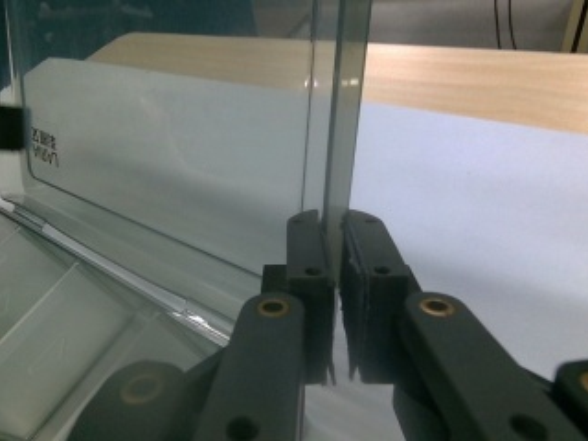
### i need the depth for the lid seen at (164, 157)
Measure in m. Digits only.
0.163

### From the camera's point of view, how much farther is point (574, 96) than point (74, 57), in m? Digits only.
0.057

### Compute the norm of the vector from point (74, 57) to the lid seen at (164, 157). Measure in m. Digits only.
0.061

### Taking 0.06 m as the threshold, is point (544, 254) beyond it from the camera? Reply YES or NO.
YES

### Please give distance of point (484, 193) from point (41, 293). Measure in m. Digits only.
0.206

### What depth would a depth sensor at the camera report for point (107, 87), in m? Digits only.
0.168

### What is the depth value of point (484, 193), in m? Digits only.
0.172

